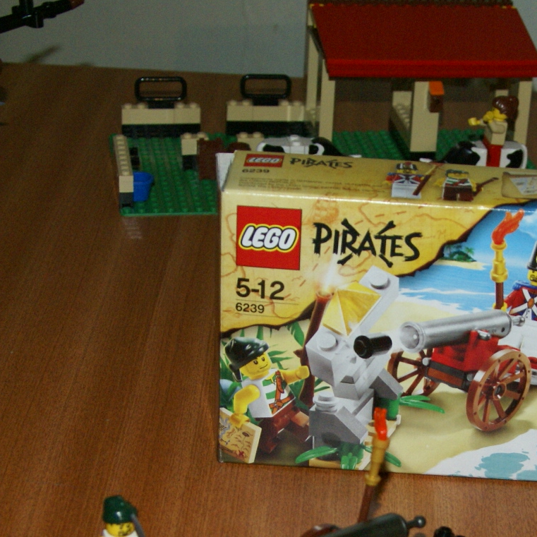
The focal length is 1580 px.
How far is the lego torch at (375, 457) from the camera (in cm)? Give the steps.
Edges: (383, 407), (367, 519)
Real size ≈ 4.1 cm
Apparent size = √((383 − 367)² + (519 − 407)²) = 113 px
Depth = focal length × real size ÷ apparent size = 1580 × 4.1 ÷ 113 = 57.3 cm
